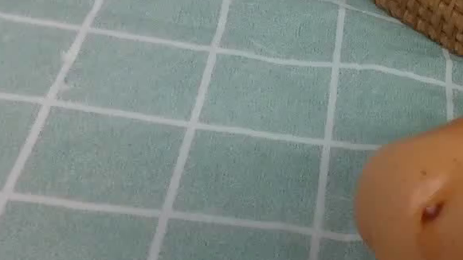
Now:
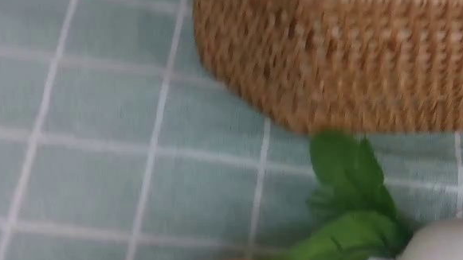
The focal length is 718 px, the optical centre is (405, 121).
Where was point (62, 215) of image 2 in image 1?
[249, 116]
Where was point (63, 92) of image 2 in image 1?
[239, 14]
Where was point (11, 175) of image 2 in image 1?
[193, 78]
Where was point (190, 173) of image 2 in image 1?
[376, 87]
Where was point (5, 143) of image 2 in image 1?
[184, 51]
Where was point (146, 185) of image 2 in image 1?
[332, 94]
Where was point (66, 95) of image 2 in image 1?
[242, 16]
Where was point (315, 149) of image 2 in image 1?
out of view
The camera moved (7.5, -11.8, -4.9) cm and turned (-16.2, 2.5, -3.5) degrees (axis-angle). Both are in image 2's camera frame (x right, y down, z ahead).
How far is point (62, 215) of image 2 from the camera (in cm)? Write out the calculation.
Match in image 1: (249, 116)
Lens distortion: small
Without the rotation = (249, 116) rotated by (16.2, -2.5, 3.5) degrees = (215, -105)
Disparity in y = -105 − 215 = -320 px
Pixels from centre = -105 − 121 = -226 px
Depth = (focal length × move down − pixels from centre × move ahead) ÷ disparity = (718 × (-11.8) − (-226) × (-4.9)) ÷ (-320) = (-8472.4 − 1107.4) ÷ (-320) = -9579.8 ÷ (-320) = 29.9 cm
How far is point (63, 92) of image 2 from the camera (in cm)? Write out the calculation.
Match in image 1: (239, 14)
Lens distortion: small
Without the rotation = (239, 14) rotated by (16.2, -2.5, 3.5) degrees = (203, -224)
Disparity in y = -224 − 92 = -316 px
Pixels from centre = -224 − 121 = -345 px
Depth = (focal length × move down − pixels from centre × move ahead) ÷ disparity = (718 × (-11.8) − (-345) × (-4.9)) ÷ (-316) = (-8472.4 − 1690.5) ÷ (-316) = -10162.9 ÷ (-316) = 32.2 cm
